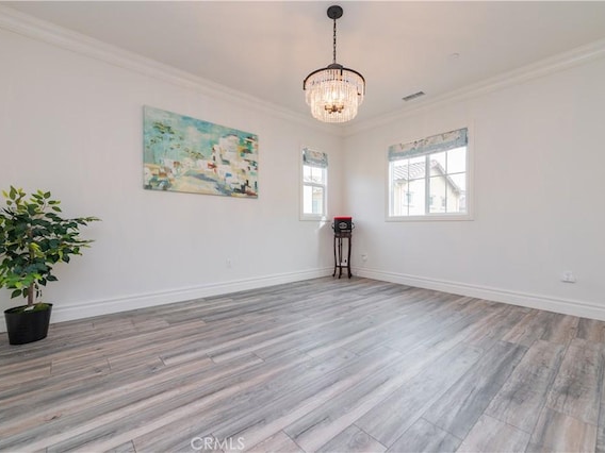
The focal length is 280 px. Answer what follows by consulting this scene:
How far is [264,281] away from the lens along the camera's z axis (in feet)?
14.1

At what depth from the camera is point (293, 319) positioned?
2805 mm

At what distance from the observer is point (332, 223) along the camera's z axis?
5227mm

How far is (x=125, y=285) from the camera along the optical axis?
3174 mm

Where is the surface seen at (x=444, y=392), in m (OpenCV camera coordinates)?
(0.81, 0.94, 1.54)

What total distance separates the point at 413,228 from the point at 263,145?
2645 millimetres

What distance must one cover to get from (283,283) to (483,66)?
3.90m

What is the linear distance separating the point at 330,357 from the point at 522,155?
3.24 metres

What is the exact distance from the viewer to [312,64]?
126 inches

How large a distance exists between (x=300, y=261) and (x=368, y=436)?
3.57 meters

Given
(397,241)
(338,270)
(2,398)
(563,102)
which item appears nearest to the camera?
(2,398)

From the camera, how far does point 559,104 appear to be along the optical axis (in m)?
2.94

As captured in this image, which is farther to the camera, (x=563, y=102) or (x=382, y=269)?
(x=382, y=269)

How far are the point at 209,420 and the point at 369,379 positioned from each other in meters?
0.92

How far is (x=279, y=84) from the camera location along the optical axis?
3.70m

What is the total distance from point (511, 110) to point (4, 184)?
5.34 meters

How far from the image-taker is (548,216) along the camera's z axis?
3.02 metres

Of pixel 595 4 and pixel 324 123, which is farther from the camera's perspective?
pixel 324 123

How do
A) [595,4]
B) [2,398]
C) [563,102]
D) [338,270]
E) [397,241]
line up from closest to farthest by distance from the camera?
[2,398]
[595,4]
[563,102]
[397,241]
[338,270]

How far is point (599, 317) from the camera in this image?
2.67 metres

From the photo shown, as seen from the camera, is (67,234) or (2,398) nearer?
(2,398)

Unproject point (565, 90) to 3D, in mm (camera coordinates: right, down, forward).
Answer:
(2870, -1481, 2908)

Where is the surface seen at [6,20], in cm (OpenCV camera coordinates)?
(-258, -181, 260)
